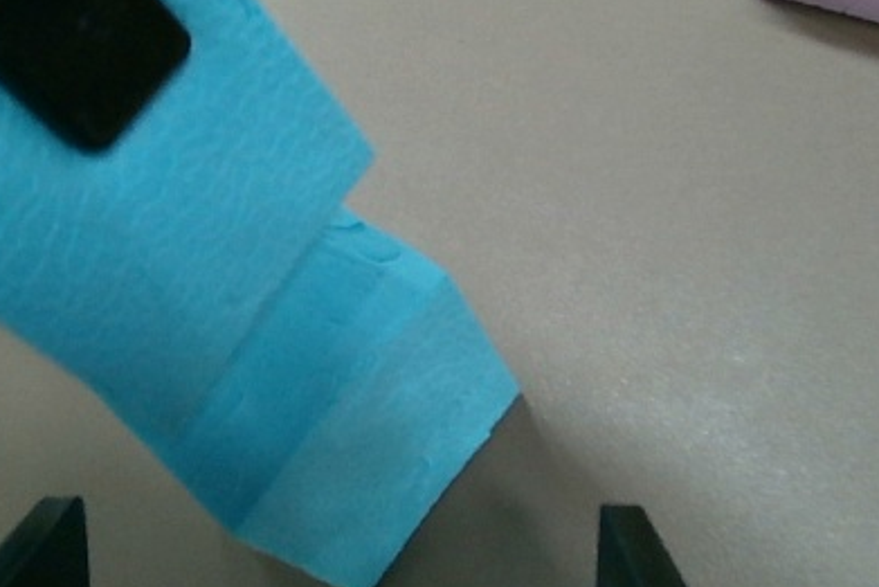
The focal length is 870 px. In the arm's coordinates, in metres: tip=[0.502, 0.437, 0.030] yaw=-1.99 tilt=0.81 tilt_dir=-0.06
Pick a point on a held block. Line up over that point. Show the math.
Held block: at (68, 192)
Where the gripper would land: (424, 571)
Error right in the picture ≈ -0.004 m
Error up in the picture ≈ 0.020 m
Picture right, in the arm's axes = (cos(yaw), sin(yaw)) = (cos(-1.99), sin(-1.99)) = (-0.407, -0.913)
Picture up, in the arm's axes = (-sin(yaw), cos(yaw)) = (0.913, -0.407)
Move = error right * picture right + error up * picture up = -0.004 * (-0.407, -0.913) + 0.020 * (0.913, -0.407) = (0.020, -0.004) m
New position = tip + move = (0.502, 0.437) + (0.020, -0.004) = (0.522, 0.433) m
Distance to move = sqrt(0.020^2 + (-0.004)^2) = 0.02040 m
Lined up before the move (within 0.02 m)? 0.02040 >= 0.02, so no
